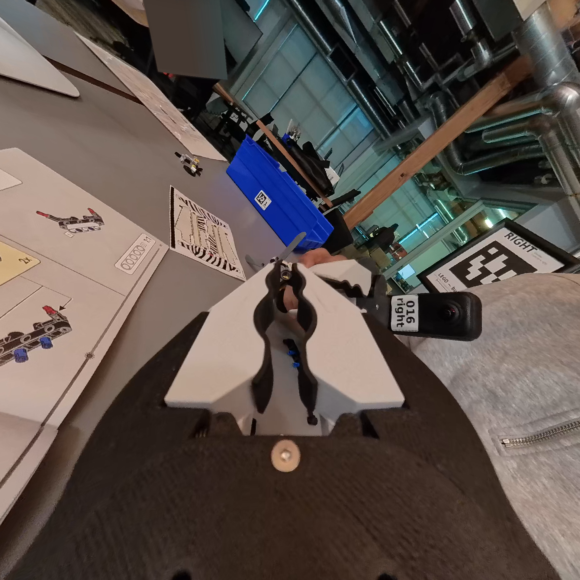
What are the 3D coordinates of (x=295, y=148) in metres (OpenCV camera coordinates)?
(0.036, -0.967, 1.658)

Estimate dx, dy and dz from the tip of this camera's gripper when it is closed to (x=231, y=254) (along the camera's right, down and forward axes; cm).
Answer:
(-8.5, -3.7, 20.1)

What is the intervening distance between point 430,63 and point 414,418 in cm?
500.2

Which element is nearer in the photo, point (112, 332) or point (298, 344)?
point (112, 332)

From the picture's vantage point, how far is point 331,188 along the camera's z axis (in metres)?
1.73

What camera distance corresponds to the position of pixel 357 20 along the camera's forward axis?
13.129 feet

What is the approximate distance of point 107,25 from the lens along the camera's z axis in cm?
356.9

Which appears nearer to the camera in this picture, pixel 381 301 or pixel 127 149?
pixel 381 301

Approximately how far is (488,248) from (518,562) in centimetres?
94.9

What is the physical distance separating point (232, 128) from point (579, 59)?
3.96 m

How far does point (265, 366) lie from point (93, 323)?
0.405ft

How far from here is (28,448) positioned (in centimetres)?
8.5

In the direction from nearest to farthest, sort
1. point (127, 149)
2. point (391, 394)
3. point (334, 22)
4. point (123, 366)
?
point (391, 394)
point (123, 366)
point (127, 149)
point (334, 22)

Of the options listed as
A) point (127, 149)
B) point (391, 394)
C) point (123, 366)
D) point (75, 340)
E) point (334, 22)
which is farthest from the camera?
point (334, 22)

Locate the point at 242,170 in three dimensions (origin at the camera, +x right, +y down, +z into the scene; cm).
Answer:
(-12.0, -30.0, 61.1)

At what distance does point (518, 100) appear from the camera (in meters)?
2.11

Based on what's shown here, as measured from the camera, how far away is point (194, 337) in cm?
8.4

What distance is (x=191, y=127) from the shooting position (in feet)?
2.20

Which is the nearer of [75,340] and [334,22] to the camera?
[75,340]

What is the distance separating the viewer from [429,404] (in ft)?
0.21

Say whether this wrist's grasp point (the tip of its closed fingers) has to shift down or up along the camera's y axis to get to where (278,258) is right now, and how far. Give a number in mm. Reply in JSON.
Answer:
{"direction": "up", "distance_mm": 28}

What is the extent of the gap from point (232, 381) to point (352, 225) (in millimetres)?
3127

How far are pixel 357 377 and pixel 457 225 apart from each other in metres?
4.51

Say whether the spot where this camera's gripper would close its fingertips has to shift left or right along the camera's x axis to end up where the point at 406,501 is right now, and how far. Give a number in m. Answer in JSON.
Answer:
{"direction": "right", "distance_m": 0.021}

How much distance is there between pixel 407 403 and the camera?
0.211 feet

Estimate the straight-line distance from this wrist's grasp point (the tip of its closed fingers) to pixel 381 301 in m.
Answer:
0.14

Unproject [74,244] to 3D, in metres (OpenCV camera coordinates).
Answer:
(-0.154, -0.033, 0.174)
